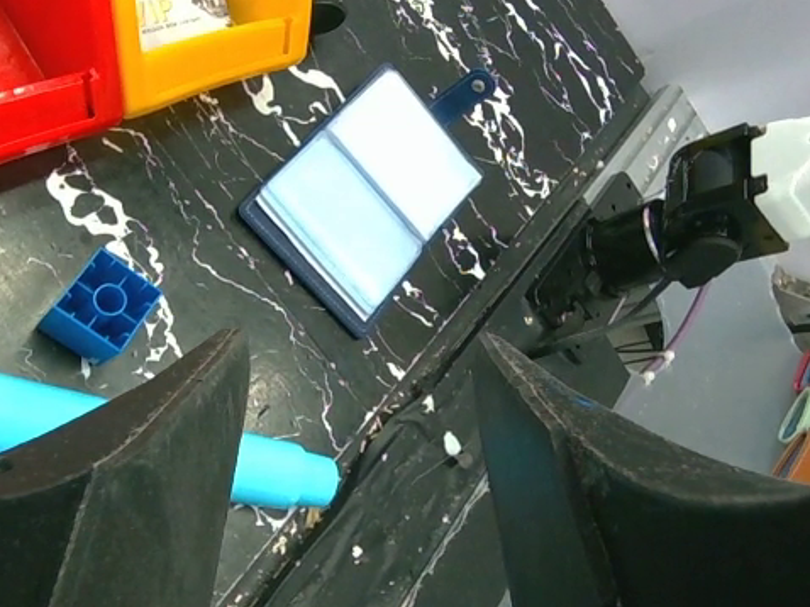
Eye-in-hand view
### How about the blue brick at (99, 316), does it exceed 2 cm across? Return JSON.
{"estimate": true}

